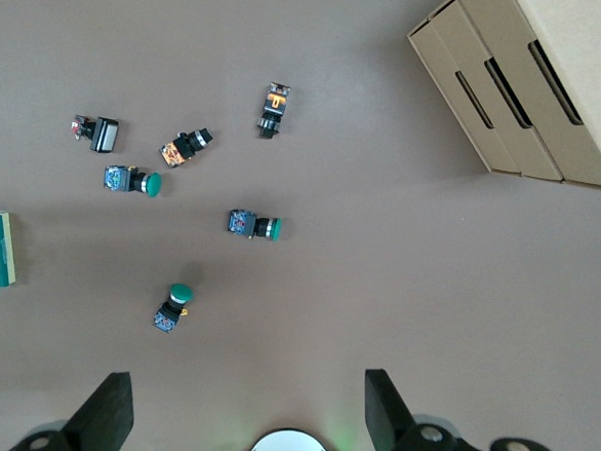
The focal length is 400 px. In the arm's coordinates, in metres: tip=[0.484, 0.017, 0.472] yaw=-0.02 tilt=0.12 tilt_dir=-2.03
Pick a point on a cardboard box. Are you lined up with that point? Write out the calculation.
Cardboard box: at (499, 77)
Spot straight below the gripper: (280, 204)
Offset right in the image: about 0.242 m
Offset up in the image: about 0.161 m
Image right, in the arm's axes = (cos(yaw), sin(yaw)) = (cos(-0.02), sin(-0.02)) = (1.000, -0.020)
Image up, in the arm's axes = (-sin(yaw), cos(yaw)) = (0.020, 1.000)
Move = offset right * image right + offset up * image up = 0.242 * (1.000, -0.020) + 0.161 * (0.020, 1.000) = (0.245, 0.156) m
Target = tip + move = (0.484, 0.017) + (0.245, 0.156) = (0.729, 0.173) m
Length of the move = sqrt(0.245^2 + 0.156^2) = 0.290 m
Lined up (within 0.02 m)? 0.290 >= 0.02, so no
